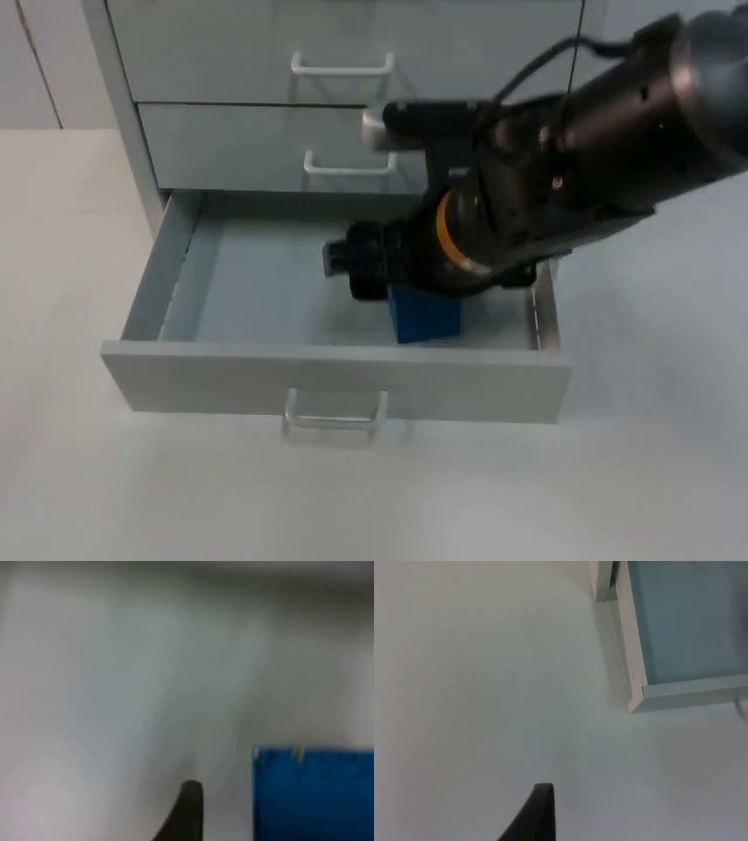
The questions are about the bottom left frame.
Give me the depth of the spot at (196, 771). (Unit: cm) Seen from the camera, the spot at (196, 771) lies at a depth of 19.7 centimeters.
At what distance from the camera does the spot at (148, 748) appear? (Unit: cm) The spot at (148, 748) has a depth from the camera of 20.4 centimeters.
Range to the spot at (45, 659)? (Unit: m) Measured from the camera, the spot at (45, 659) is 0.212 meters away.
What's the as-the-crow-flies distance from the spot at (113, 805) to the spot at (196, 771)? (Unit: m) Taking depth into account, the spot at (113, 805) and the spot at (196, 771) are 0.049 meters apart.
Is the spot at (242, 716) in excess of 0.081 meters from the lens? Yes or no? yes
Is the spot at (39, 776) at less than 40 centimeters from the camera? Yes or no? yes
